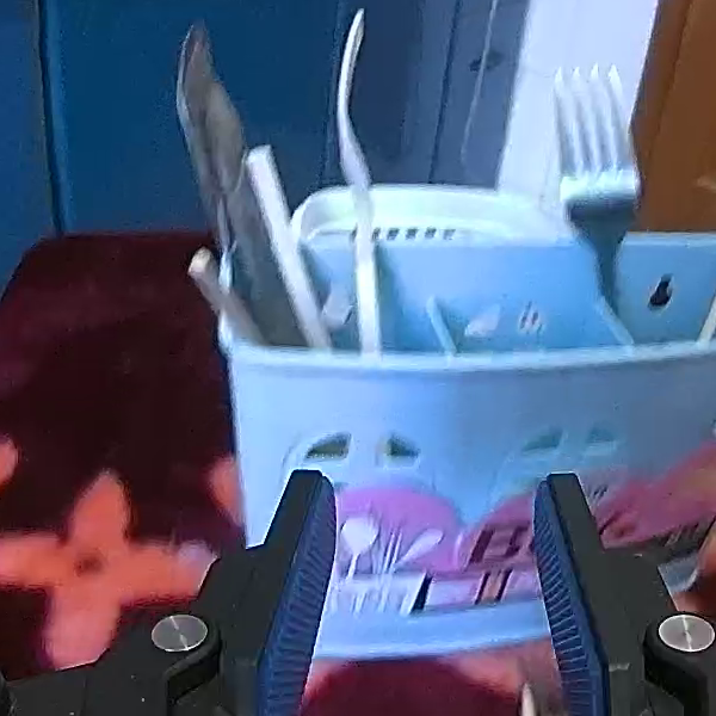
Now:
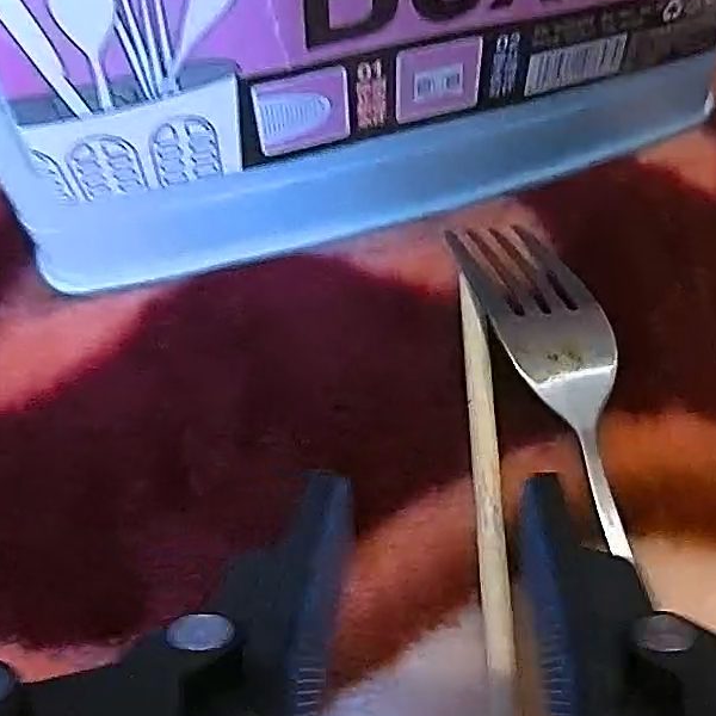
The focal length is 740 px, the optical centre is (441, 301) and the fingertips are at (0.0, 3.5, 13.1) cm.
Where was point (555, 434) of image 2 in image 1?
out of view
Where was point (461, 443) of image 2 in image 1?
out of view
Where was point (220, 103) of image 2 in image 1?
[412, 583]
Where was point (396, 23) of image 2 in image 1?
[517, 556]
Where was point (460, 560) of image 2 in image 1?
out of view
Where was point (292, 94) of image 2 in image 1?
[452, 584]
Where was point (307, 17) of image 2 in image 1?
[472, 555]
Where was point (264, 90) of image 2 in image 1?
[438, 580]
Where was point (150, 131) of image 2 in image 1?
[367, 590]
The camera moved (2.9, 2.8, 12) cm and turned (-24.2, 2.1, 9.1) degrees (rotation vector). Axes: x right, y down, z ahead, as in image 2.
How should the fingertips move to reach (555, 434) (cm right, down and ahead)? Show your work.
In image 1: out of view, so can't triangulate
Depth ≈ 13.7 cm
Right of the camera = (x - centre x) × depth / focal length = (555 - 441) × 13.7 / 740 = 2.1 cm
Down from the camera = (y - centre y) × depth / focal length = (434 - 301) × 13.7 / 740 = 2.5 cm
Offset = (right, down, depth) - fingertips = (2.1, 2.5, 13.7) - (0.0, 3.5, 13.1) = (2.1, -1.0, 0.6) cm
Between the fingers? maybe
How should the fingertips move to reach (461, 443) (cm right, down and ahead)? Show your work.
In image 1: out of view, so can't triangulate
Depth ≈ 13.6 cm
Right of the camera = (x - centre x) × depth / focal length = (461 - 441) × 13.6 / 740 = 0.4 cm
Down from the camera = (y - centre y) × depth / focal length = (443 - 301) × 13.6 / 740 = 2.6 cm
Offset = (right, down, depth) - fingertips = (0.4, 2.6, 13.6) - (0.0, 3.5, 13.1) = (0.4, -0.9, 0.5) cm
Between the fingers? maybe
